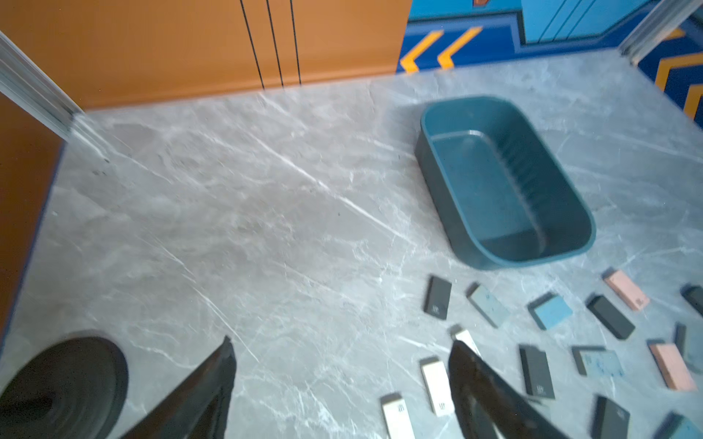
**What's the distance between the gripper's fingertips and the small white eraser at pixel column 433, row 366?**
23.1 cm

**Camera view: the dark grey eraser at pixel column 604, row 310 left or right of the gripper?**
Right

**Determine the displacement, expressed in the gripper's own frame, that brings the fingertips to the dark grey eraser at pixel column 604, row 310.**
Right by 32.7 cm, down by 15.0 cm and forward by 16.2 cm

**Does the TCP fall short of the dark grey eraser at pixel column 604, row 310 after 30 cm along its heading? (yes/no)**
No

